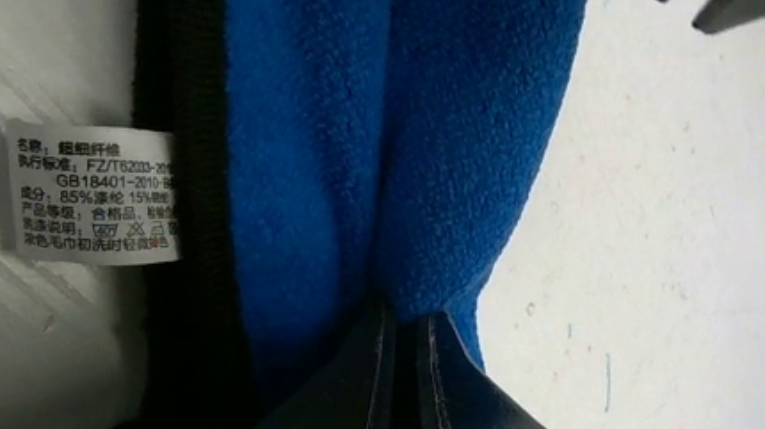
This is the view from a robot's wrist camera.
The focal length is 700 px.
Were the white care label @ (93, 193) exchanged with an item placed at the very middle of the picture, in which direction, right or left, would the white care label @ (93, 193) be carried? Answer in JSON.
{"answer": "right"}

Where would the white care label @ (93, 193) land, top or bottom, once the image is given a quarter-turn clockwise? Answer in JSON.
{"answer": "top"}

